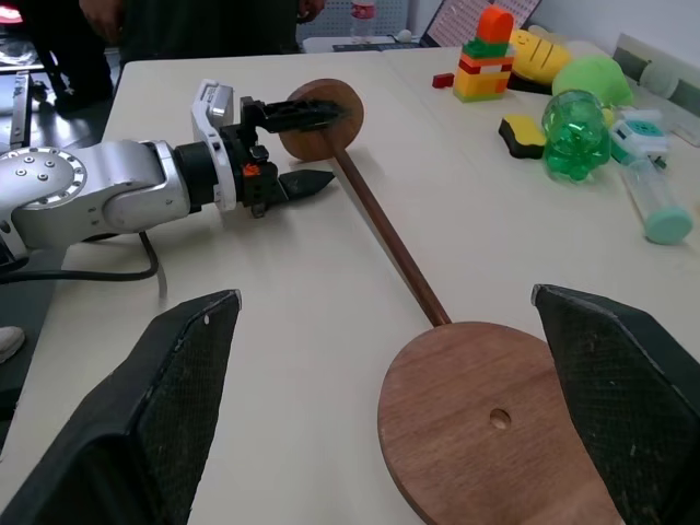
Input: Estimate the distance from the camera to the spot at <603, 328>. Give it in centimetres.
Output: 7.7
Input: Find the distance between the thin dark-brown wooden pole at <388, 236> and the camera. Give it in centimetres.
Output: 37.5
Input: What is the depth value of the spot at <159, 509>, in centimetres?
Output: 6.2
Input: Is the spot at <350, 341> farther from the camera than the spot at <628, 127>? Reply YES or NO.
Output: NO.
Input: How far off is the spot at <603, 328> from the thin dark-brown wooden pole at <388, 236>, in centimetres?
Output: 30.1
